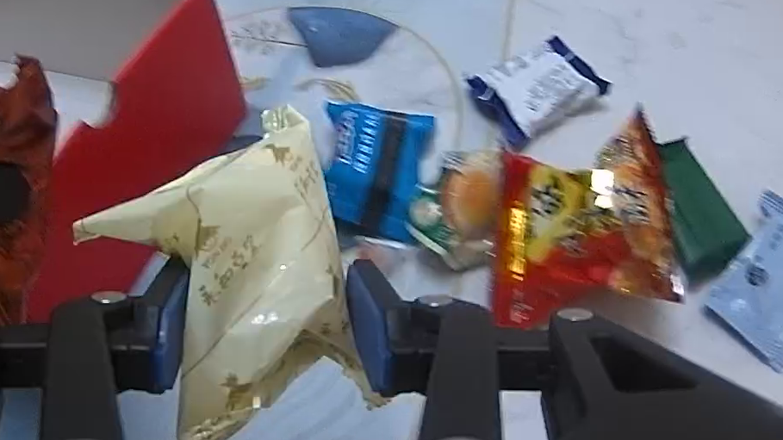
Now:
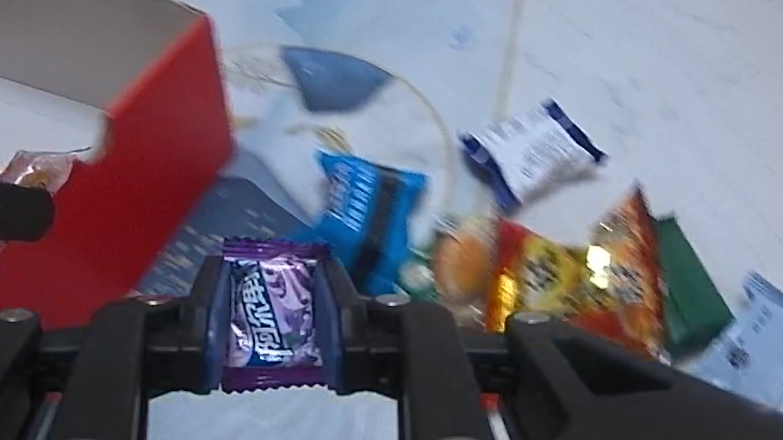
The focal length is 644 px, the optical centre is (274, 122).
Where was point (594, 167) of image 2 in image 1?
[599, 97]
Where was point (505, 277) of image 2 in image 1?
[514, 209]
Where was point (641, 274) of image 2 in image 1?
[645, 193]
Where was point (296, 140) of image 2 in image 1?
[306, 95]
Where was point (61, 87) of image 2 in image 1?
[77, 67]
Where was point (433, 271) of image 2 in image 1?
[441, 205]
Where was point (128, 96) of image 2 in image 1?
[132, 64]
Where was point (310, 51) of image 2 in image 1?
[315, 9]
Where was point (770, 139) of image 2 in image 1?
[779, 59]
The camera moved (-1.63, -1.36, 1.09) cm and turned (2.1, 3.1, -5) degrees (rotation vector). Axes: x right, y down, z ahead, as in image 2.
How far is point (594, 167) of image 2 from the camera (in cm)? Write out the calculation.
Same point in image 1: (599, 97)
Lens distortion: too large to triangulate
Depth: about 37.7 cm
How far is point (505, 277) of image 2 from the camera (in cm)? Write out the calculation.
Same point in image 1: (514, 209)
Lens distortion: too large to triangulate
Depth: about 30.6 cm
